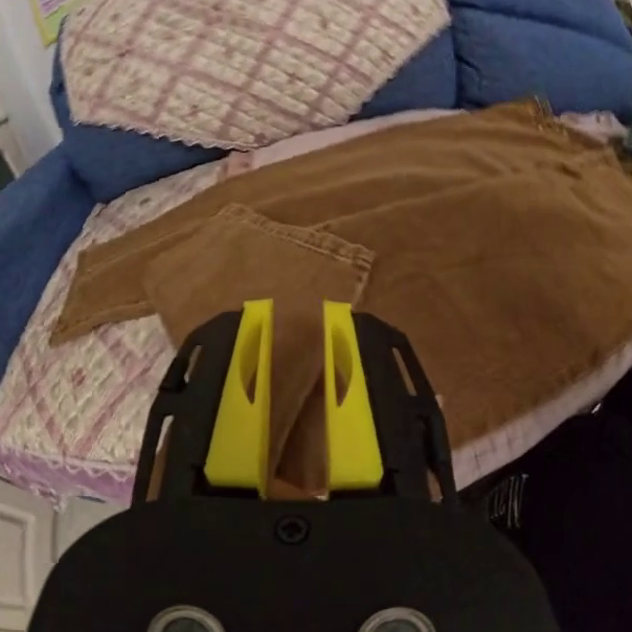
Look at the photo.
### How far away from the viewer does the point at (175, 77) sit?
73.6 cm

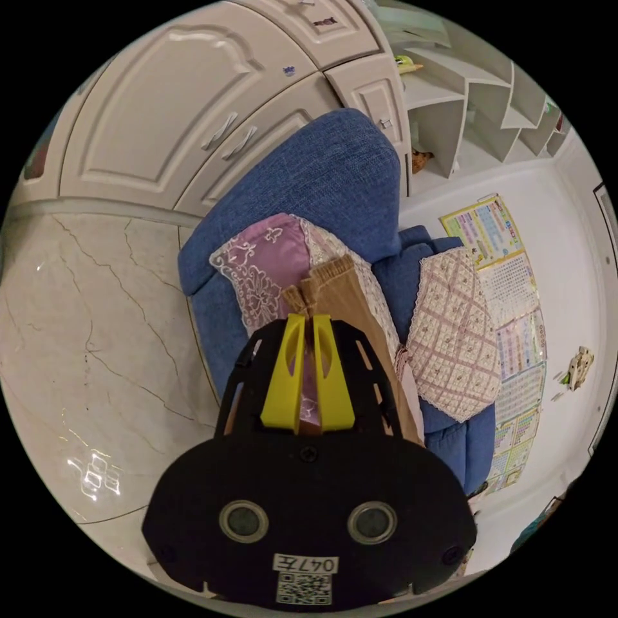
### How far away from the viewer does the point at (441, 345) sit?
118.0 cm

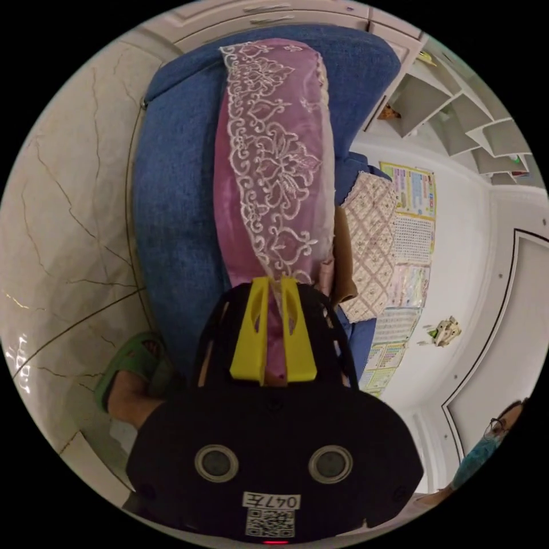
### How far away from the viewer does the point at (354, 328) sit?
171.2 cm

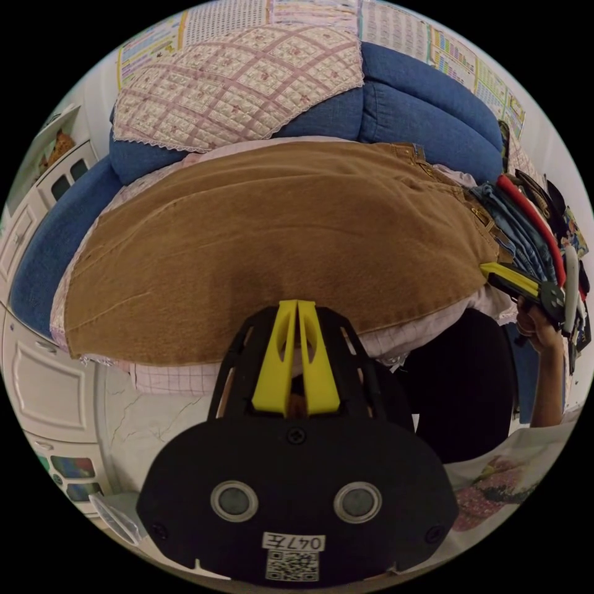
### How far away from the viewer does the point at (332, 216) sit?
16.2 cm

